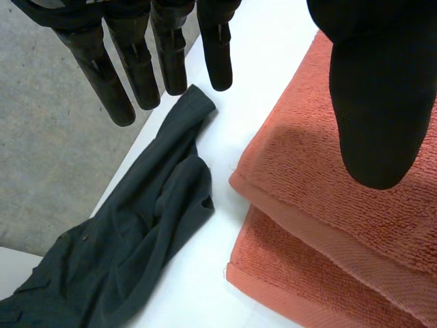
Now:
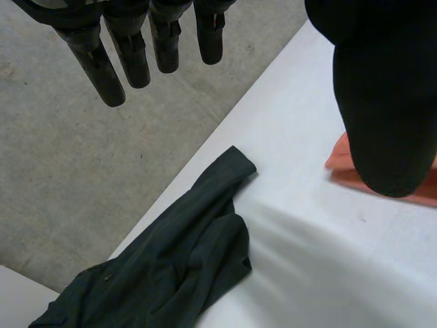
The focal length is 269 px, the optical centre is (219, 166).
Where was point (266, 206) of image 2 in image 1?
[226, 143]
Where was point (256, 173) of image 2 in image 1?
[216, 111]
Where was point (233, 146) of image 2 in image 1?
[192, 85]
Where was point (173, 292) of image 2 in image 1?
[140, 243]
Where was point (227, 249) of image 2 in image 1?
[188, 192]
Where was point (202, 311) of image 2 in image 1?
[171, 256]
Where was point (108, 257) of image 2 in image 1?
[88, 217]
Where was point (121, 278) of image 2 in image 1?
[93, 236]
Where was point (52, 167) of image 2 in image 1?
[3, 134]
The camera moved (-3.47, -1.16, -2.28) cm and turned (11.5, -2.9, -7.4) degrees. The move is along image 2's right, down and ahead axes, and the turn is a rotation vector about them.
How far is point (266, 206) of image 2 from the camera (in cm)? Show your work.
Match in image 1: (226, 143)
Lens distortion: small
Without the rotation = (226, 143) rotated by (-11.5, 2.9, 7.4) degrees = (239, 199)
Parallax in x = 239 - 266 = -27 px
Pixels from centre = 239 - 219 = 20 px
Depth = (focal length × move right - pixels from centre × move ahead) / parallax = (269 × (-3.47) - 20 × (-2.28)) / (-27) = (-933.43 - (-45.6)) / (-27) = -887.83 / (-27) = 32.9 cm
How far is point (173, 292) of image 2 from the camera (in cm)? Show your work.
Match in image 1: (140, 243)
Lens distortion: small
Without the rotation = (140, 243) rotated by (-11.5, 2.9, 7.4) degrees = (136, 293)
Parallax in x = 136 - 173 = -37 px
Pixels from centre = 136 - 219 = -83 px
Depth = (focal length × move right - pixels from centre × move ahead) / parallax = (269 × (-3.47) - (-83) × (-2.28)) / (-37) = (-933.43 - 189.24) / (-37) = -1122.67 / (-37) = 30.3 cm
